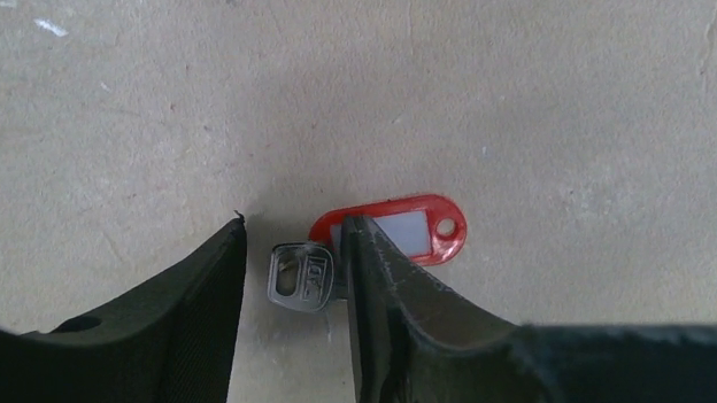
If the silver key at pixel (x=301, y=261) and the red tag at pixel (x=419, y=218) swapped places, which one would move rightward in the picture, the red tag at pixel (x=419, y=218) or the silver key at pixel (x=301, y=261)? the silver key
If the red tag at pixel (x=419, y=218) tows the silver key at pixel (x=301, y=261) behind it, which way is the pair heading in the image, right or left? right
